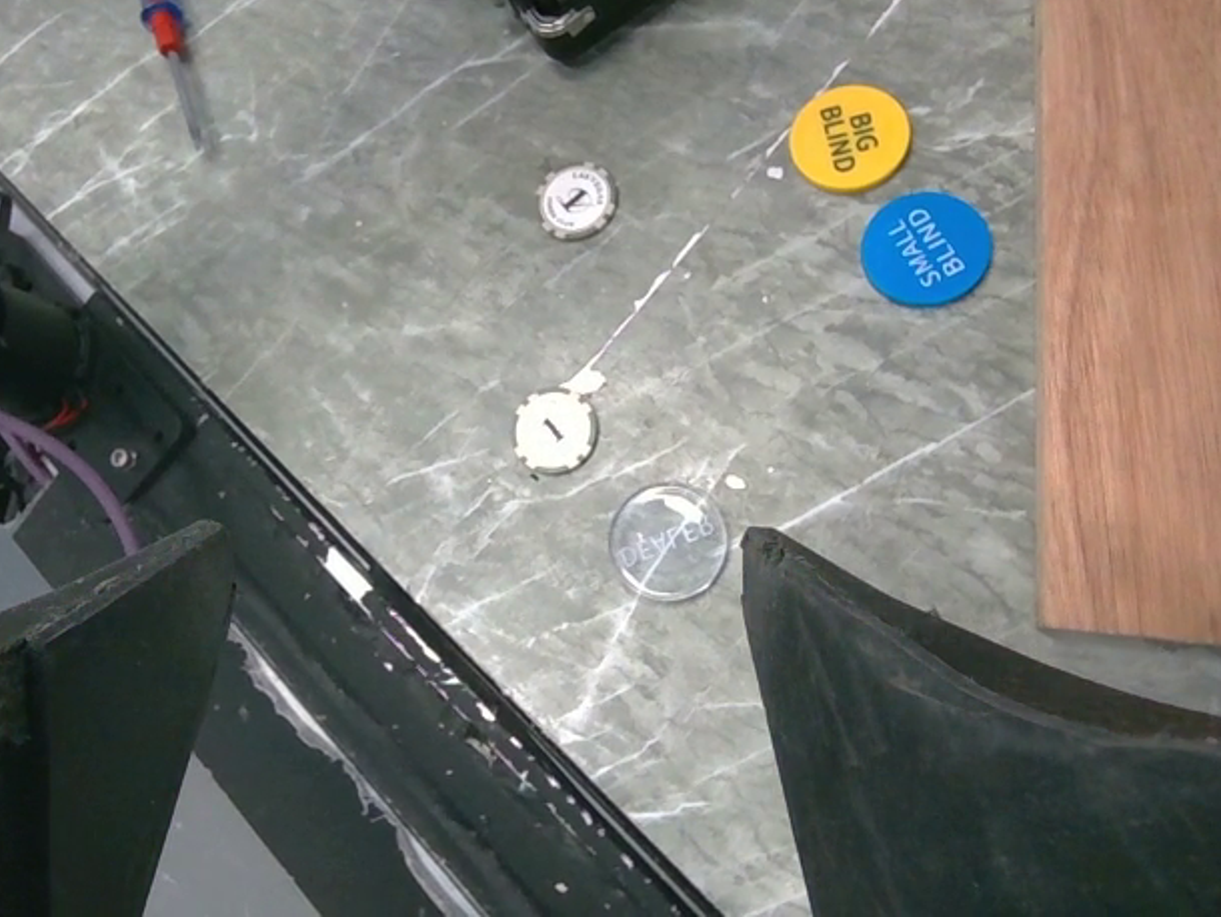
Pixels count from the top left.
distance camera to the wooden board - 0.312 m
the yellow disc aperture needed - 0.051 m
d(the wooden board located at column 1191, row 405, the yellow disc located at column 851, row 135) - 0.170 m
